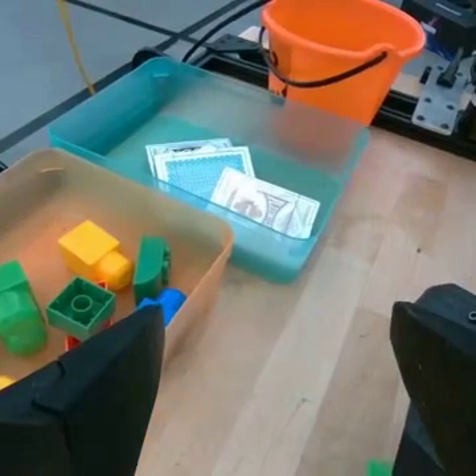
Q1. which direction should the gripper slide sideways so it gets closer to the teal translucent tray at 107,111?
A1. left

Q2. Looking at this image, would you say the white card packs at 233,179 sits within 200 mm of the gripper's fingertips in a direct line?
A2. No

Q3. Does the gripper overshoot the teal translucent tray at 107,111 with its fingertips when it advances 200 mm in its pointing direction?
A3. No

